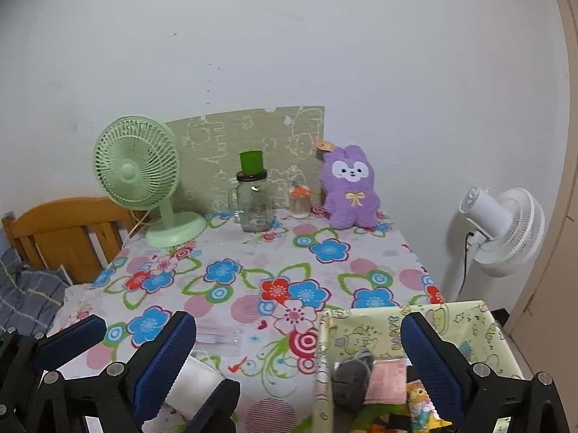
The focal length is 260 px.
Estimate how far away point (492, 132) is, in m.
0.62
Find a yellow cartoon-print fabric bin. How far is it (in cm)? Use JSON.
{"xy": [467, 324], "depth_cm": 25.1}
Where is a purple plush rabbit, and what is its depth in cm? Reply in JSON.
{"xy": [347, 176], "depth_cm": 59.2}
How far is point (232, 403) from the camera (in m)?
0.09
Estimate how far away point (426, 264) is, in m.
0.86
